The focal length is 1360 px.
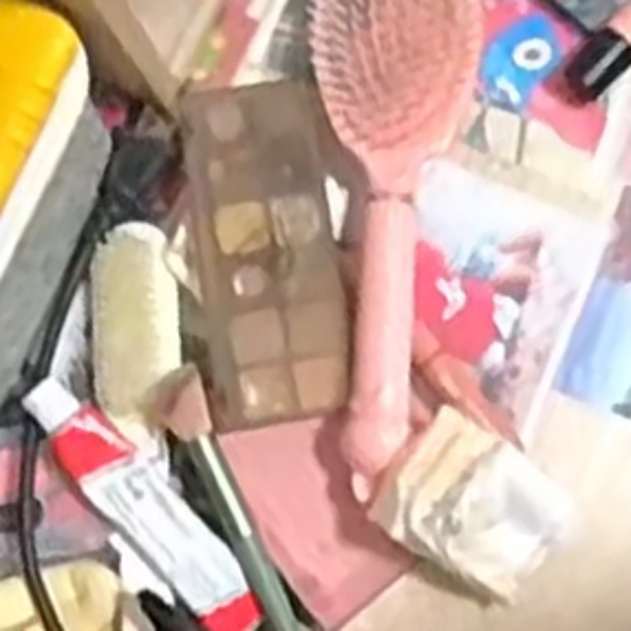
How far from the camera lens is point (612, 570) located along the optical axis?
1.683 ft

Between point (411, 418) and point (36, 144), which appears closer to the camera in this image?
point (36, 144)

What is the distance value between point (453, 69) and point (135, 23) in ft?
0.391

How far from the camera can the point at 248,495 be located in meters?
0.510

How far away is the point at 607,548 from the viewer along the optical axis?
1.685 feet

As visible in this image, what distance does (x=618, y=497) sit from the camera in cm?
51.5

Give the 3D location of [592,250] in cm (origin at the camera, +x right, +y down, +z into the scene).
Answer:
(10.8, -2.5, 52.6)

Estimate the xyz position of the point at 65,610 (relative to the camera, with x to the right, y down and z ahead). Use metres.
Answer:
(-0.088, 0.104, 0.508)

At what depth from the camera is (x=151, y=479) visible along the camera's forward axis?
1.663 feet

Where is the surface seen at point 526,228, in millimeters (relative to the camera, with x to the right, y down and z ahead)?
(83, -34, 530)

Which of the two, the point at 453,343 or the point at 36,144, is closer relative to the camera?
the point at 36,144

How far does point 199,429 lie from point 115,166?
10.5 centimetres

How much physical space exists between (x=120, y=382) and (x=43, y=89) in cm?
12.6

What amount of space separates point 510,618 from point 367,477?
83mm

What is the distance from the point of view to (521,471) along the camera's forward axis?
0.469 metres

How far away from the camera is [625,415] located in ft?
1.702

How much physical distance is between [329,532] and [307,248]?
0.105m

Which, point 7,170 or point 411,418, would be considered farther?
point 411,418

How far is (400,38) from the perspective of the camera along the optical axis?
1.670 feet

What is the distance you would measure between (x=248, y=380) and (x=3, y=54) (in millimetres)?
151

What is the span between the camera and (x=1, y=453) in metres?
0.528
